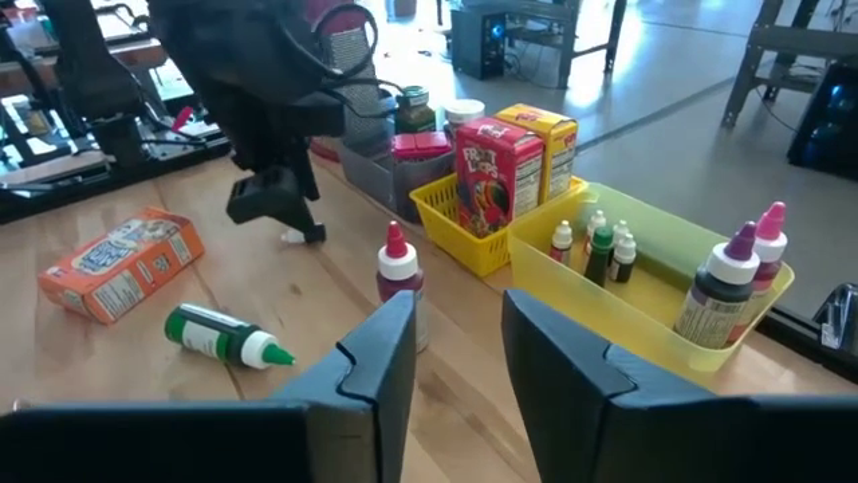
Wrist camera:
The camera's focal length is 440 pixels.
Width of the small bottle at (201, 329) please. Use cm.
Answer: 3
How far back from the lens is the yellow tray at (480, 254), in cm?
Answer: 39
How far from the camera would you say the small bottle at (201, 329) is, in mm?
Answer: 346
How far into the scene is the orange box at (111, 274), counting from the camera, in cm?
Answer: 40
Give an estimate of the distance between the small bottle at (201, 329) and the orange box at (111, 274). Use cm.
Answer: 13
